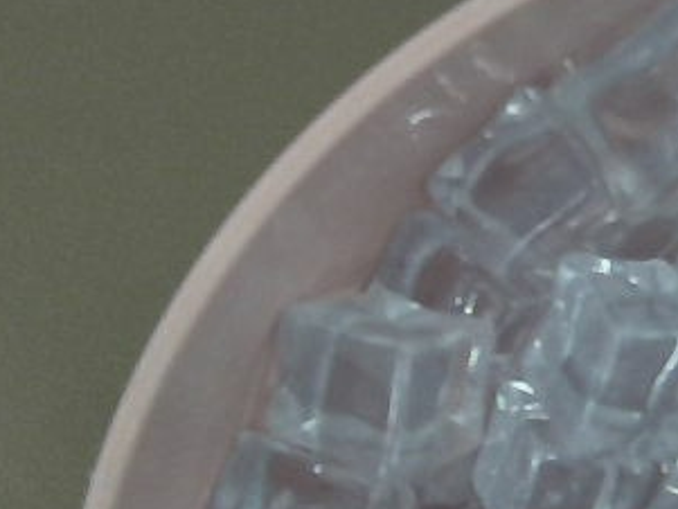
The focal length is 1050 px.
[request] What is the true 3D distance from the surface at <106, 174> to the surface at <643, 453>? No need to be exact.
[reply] roughly 130 mm
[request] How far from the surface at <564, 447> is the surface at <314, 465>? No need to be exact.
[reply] roughly 37 mm
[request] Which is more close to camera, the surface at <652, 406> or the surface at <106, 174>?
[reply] the surface at <652, 406>
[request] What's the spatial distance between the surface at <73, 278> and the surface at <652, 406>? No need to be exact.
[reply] roughly 131 mm
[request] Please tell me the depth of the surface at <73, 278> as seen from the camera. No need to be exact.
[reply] roughly 230 mm
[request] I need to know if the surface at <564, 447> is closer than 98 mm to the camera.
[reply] no
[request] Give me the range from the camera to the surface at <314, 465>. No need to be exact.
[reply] roughly 149 mm
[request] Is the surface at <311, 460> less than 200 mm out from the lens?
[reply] yes
